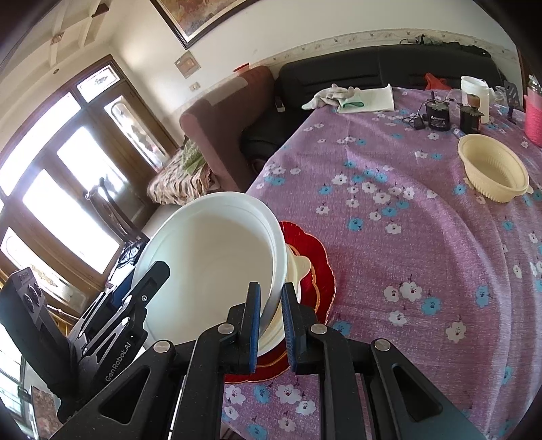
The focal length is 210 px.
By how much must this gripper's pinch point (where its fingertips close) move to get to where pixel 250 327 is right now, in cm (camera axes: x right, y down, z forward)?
(-0.8, 0.3, -4.8)

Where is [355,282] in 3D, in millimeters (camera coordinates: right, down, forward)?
(102, 56, 221)

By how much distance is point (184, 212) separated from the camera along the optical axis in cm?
18.5

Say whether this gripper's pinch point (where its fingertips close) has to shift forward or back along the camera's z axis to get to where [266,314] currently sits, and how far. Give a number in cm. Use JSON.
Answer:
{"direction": "back", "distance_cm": 1.9}

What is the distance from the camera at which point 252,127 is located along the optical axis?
138.6cm

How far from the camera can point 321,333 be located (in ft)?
0.240

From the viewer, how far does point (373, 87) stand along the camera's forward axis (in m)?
1.031

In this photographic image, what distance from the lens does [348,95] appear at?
19.51 inches

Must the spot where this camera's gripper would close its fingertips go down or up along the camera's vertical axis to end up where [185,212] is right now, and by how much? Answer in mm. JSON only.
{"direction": "up", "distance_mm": 56}

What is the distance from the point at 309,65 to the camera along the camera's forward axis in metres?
1.178

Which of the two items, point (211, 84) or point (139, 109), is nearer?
point (211, 84)

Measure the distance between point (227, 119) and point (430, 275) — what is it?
1.445m

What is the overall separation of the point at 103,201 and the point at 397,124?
4.915 ft

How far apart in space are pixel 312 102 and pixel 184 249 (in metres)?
0.631

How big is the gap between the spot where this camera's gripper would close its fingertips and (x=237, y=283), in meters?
0.056

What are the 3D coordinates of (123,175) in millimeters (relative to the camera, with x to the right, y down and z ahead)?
(-2070, -843, 2374)

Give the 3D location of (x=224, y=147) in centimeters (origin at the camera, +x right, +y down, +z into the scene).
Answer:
(-29.6, -59.4, 132.1)

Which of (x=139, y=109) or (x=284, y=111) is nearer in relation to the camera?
(x=284, y=111)

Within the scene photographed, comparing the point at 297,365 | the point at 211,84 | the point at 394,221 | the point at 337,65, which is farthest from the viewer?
the point at 211,84

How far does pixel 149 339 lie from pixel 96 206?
147.9 cm

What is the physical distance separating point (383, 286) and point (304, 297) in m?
0.093

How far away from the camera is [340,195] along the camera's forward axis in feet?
1.035

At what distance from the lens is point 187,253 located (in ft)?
0.633

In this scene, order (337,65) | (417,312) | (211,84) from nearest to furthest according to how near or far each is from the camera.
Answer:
1. (417,312)
2. (337,65)
3. (211,84)

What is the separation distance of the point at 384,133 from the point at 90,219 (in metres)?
3.240

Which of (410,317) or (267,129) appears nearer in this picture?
(410,317)

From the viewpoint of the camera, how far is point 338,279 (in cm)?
23.5
